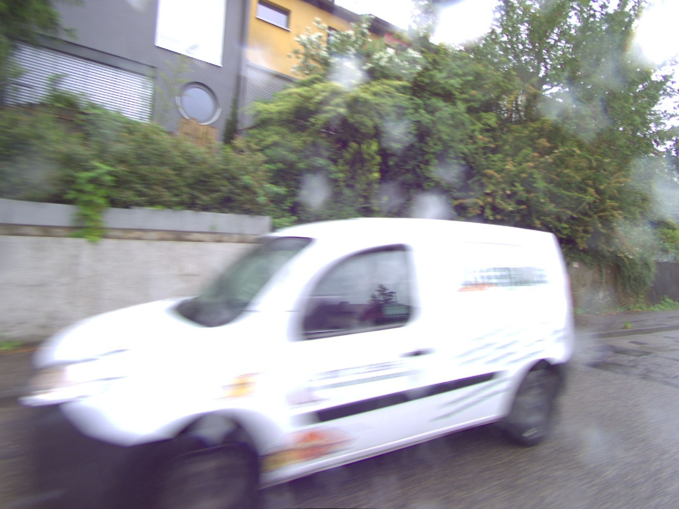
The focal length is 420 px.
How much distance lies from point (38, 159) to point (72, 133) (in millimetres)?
1799

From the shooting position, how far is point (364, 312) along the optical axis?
2.61 meters

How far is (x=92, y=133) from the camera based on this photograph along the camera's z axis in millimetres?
6615

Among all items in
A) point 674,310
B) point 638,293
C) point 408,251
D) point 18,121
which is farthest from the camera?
point 638,293

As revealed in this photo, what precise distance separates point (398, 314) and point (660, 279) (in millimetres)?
16241

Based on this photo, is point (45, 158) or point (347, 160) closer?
point (45, 158)

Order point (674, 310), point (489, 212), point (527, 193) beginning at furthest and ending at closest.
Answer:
1. point (674, 310)
2. point (489, 212)
3. point (527, 193)

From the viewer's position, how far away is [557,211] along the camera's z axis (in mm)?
10931

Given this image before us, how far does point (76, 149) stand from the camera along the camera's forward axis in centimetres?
622

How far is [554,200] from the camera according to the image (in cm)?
1060

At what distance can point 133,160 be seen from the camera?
6777 mm

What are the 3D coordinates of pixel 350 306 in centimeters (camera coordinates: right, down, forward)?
(7, 31, 256)

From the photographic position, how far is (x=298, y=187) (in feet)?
29.2

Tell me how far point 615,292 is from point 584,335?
11.3 meters

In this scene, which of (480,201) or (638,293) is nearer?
(480,201)

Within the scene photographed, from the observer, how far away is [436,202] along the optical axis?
30.7ft

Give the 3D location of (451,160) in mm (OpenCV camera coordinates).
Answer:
(2464, -1977, 9272)

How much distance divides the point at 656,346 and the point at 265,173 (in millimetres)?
8059

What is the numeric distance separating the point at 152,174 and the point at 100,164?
80cm

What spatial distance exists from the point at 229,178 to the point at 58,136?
282cm

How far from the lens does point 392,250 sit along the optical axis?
2863 mm

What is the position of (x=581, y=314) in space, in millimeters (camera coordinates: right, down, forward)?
(2173, 522, 3802)
